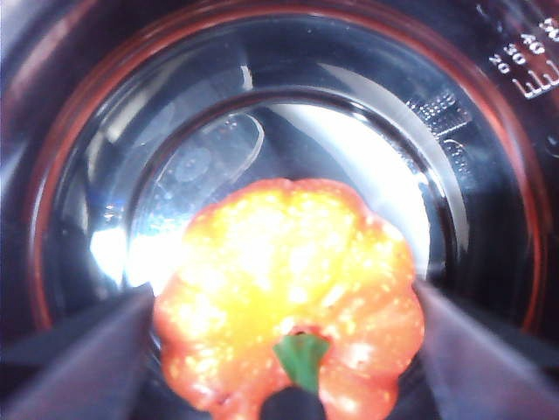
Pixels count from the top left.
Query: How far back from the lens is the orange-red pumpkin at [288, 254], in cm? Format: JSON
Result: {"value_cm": 10.0}
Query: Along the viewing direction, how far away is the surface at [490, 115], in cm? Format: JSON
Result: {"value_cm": 14.2}
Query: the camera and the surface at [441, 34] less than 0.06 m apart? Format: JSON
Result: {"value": false}
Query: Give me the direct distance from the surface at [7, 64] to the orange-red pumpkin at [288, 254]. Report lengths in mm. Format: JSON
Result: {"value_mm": 87}
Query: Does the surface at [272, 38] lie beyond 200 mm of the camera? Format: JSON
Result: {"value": false}
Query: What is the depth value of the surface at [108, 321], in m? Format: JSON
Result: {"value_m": 0.080}
